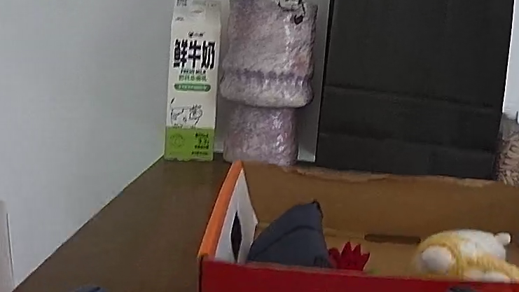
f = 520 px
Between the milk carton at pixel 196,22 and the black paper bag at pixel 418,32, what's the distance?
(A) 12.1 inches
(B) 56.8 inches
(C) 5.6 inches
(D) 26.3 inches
A
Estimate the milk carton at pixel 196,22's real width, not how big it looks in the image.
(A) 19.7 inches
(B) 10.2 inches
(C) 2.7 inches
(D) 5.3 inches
C
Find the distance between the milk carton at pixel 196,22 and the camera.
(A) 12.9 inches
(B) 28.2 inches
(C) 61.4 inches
B
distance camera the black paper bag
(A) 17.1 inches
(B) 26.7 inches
B
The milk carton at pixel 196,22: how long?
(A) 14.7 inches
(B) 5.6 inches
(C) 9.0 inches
C
